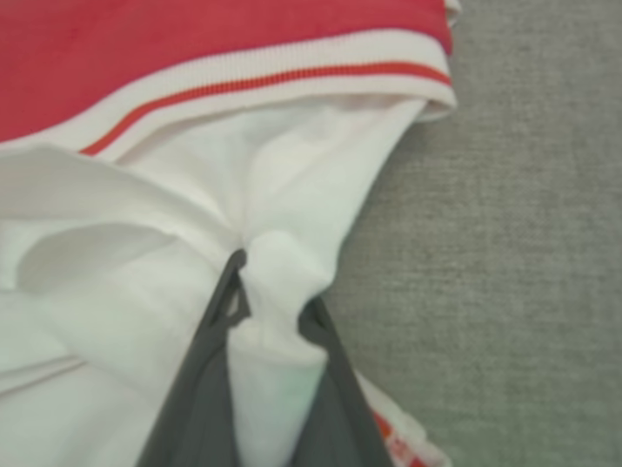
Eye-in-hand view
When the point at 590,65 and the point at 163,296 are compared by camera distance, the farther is the point at 590,65.
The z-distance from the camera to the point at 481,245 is 10.2 cm.
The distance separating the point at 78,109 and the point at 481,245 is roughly 10.5 cm.
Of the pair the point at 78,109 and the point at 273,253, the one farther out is the point at 78,109.
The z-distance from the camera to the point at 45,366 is 8.0 cm.
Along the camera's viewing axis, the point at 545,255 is 10.1 cm out.
